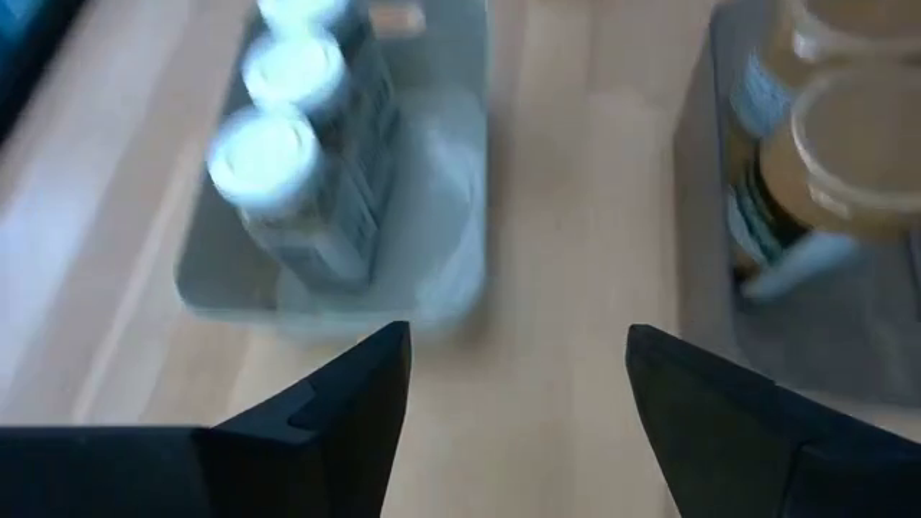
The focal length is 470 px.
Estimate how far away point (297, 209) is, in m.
0.193
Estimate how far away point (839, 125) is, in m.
0.162
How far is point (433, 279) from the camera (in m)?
0.279
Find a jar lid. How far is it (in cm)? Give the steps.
Position in the image: (266, 156)
Edge pixels: (210, 155), (317, 170)
Span in pixels = √((317 − 210)² + (170 − 155)²) = 108 px
True span ≈ 4.5 cm
Distance from the camera = focal length × true span / span in pixels = 470 × 4.5 / 108 = 19.6 cm
